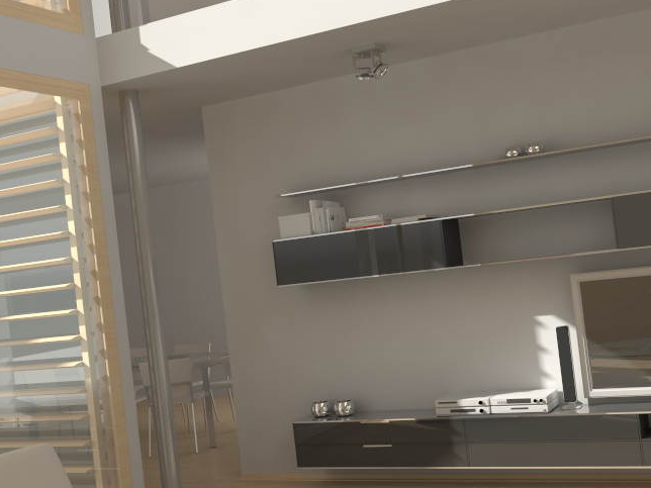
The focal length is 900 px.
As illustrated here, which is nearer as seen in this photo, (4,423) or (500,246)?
(4,423)

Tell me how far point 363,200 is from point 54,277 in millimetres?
2033

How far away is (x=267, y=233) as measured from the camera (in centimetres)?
630

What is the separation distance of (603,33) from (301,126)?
2.08 m

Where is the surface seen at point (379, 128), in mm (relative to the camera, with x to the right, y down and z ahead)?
(356, -756, 5871)

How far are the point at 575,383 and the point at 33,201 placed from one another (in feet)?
10.6

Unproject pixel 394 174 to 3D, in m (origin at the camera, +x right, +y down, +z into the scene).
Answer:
(0.45, -0.45, 5.83)

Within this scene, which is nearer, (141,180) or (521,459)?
(521,459)

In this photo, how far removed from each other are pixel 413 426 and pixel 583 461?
104 cm

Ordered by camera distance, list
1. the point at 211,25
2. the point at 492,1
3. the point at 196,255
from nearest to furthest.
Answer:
the point at 492,1, the point at 211,25, the point at 196,255

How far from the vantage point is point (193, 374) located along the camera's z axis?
931cm

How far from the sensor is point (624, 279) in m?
5.07

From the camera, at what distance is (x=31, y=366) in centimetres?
482

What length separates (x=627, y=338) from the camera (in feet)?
16.7

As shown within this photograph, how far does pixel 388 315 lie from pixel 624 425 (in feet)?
5.47

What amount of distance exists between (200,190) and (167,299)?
1.48 m

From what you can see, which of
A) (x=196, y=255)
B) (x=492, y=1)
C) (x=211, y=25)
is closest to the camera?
(x=492, y=1)

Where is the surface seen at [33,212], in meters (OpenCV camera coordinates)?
(-1.59, -0.17, 4.95)

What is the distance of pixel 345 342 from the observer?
6.04 m

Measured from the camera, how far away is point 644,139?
4.95 meters

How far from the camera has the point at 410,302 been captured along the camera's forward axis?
5.80m

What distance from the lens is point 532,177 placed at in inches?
213

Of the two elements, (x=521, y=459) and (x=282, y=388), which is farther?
(x=282, y=388)
